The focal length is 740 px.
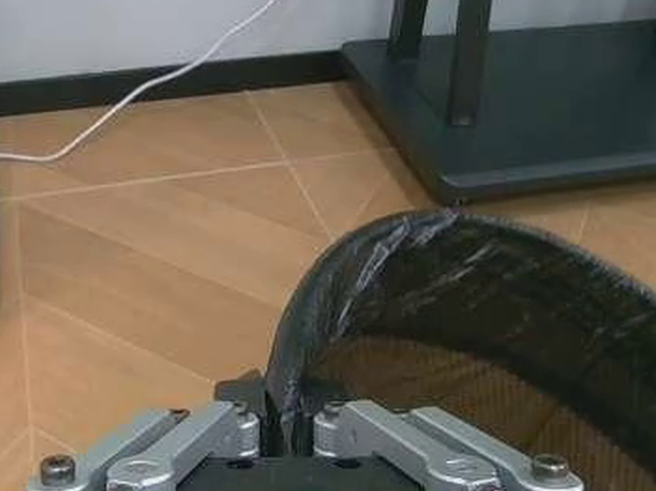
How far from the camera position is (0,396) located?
2.413 feet

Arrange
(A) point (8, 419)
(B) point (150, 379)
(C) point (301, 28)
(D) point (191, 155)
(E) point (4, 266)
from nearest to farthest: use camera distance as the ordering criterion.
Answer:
(A) point (8, 419) → (B) point (150, 379) → (E) point (4, 266) → (D) point (191, 155) → (C) point (301, 28)

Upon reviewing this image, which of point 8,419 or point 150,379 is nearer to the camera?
point 8,419

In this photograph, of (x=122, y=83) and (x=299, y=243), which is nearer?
(x=299, y=243)

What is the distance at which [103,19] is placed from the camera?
1.13 metres

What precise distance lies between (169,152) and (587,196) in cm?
63.0

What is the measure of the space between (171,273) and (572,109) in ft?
2.17

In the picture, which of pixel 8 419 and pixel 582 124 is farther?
pixel 582 124

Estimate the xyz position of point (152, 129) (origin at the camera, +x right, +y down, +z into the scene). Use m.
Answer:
(-0.284, -0.188, 1.168)

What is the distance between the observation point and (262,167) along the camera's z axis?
1.12 meters

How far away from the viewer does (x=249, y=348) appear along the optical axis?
32.68 inches

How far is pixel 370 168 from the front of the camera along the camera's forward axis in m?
1.14

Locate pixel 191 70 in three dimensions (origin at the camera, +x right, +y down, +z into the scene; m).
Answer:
(-0.232, -0.299, 1.231)

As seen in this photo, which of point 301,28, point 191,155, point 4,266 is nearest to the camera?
point 4,266

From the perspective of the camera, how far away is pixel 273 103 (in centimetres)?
127.0

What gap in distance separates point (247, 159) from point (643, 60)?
2.319 ft

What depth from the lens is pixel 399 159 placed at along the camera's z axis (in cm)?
116.7

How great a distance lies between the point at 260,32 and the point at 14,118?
0.44 metres

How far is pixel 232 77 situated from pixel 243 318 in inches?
21.90

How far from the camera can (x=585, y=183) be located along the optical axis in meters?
1.16

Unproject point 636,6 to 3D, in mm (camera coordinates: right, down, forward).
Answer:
(597, -468, 1497)

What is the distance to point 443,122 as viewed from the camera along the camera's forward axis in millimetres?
1088

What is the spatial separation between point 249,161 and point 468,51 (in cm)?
35.2
